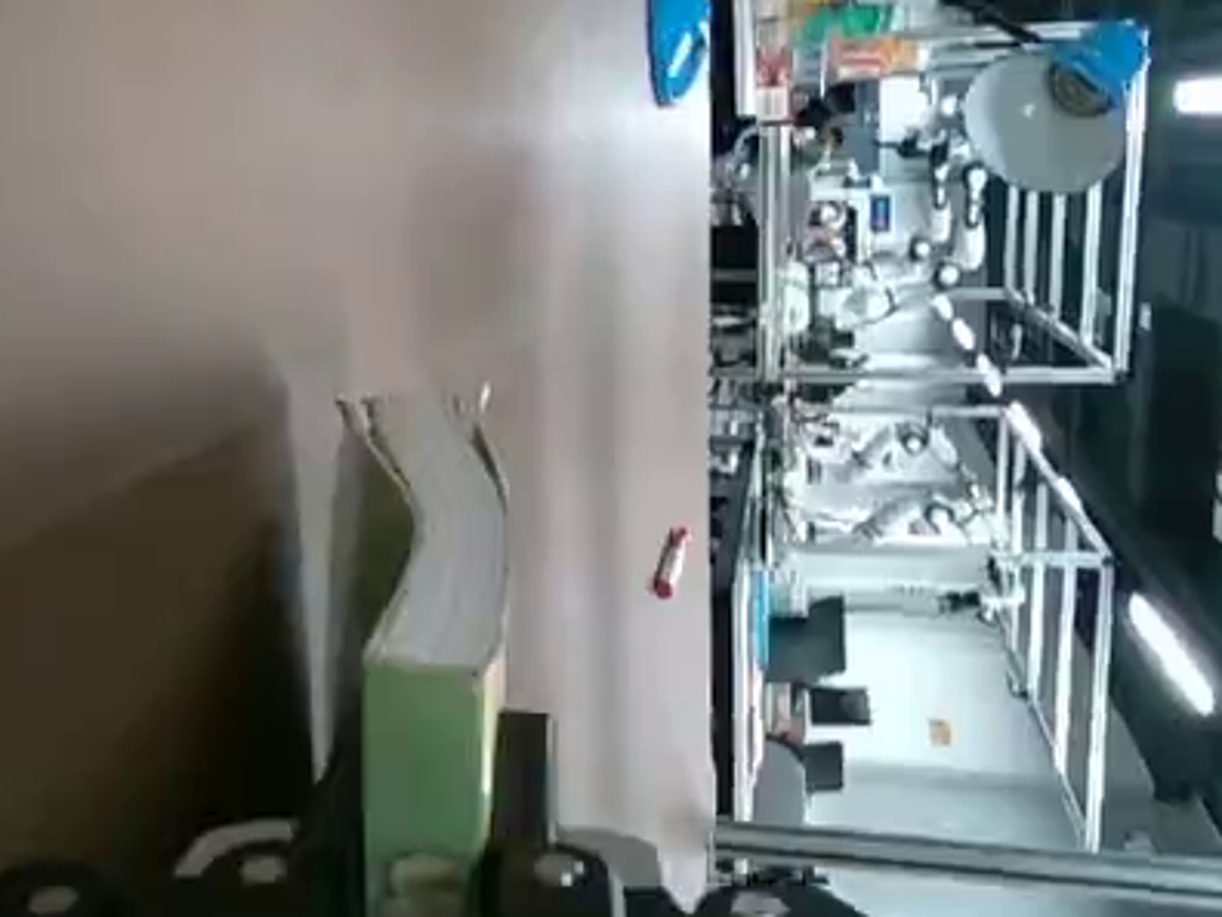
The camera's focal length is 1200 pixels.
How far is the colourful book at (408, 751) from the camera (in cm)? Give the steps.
Physical size ≈ 1.3 cm
Opposite edges: (363, 753), (493, 749)
Size in the image = sqrt((493 - 363)^2 + (753 - 749)^2) = 130 px
Depth = focal length * physical size / size in the image = 1200 * 1.3 / 130 = 12.0 cm
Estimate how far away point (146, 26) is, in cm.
21.5
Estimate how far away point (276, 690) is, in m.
0.26
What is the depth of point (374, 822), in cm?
12.2
